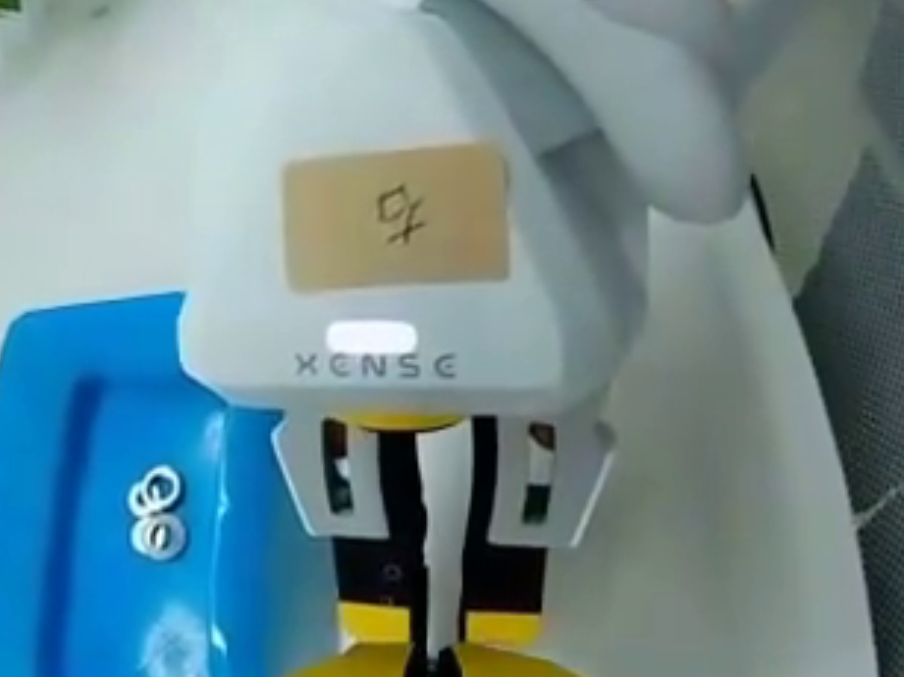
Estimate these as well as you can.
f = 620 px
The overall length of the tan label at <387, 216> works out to 25 millimeters.
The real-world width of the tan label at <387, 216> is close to 14 millimeters.
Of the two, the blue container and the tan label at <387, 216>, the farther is the blue container.
